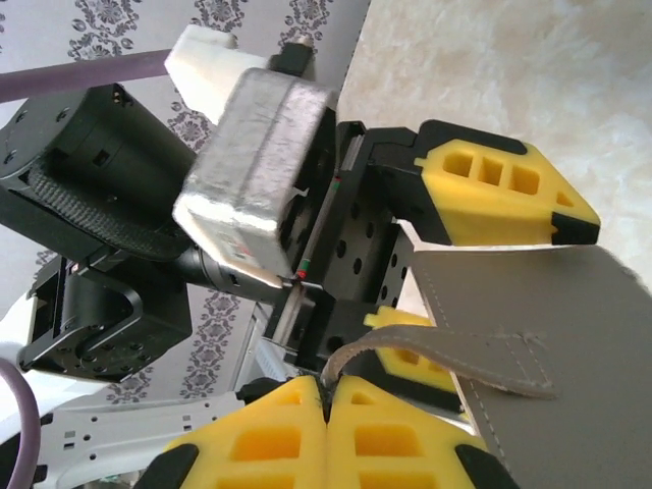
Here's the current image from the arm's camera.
Prompt: In three-dimensional space, how far apart are pixel <66, 71> and the holder at <571, 346>? (Unit: cm)
Response: 17.9

Prompt: How far back from the lens is the holder at <571, 346>? (Unit: cm)
Response: 10.5

Prompt: Please tell me whether pixel <137, 275> or pixel <66, 71> is farther from the camera.
Response: pixel <137, 275>

Prompt: Need the closer of pixel <32, 116> and pixel <457, 399> to the camera.
Response: pixel <457, 399>

Prompt: Say the depth of pixel <383, 143>. (Unit: cm)
Response: 15.2

